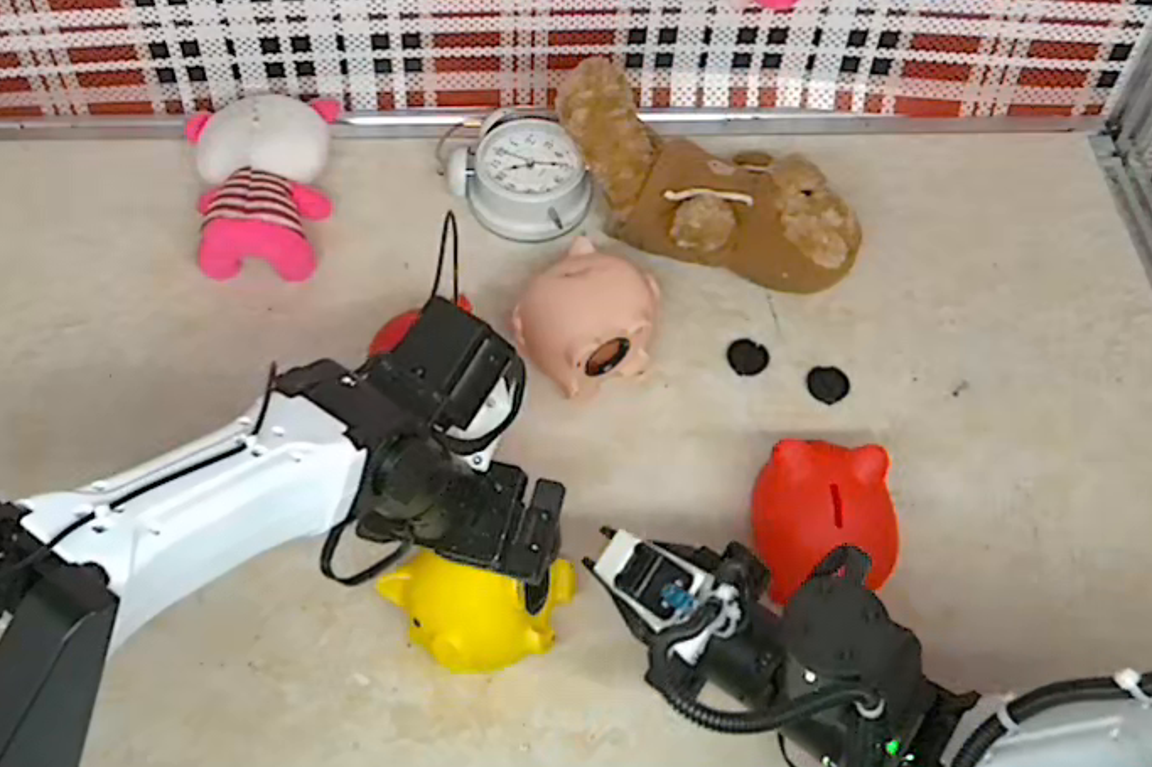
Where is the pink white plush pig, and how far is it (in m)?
(260, 157), 1.131 m
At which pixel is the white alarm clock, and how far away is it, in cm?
(520, 176), 114.4 cm
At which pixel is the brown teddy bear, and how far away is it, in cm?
(759, 218), 104.4 cm
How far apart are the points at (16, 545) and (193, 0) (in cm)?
77.7
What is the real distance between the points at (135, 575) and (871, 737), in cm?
39.3
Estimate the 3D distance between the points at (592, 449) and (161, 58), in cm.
59.5
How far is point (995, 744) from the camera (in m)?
0.616
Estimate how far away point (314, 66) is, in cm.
125.4
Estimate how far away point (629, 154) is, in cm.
107.5
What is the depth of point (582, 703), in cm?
87.4
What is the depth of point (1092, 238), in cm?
116.3
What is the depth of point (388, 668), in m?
0.891
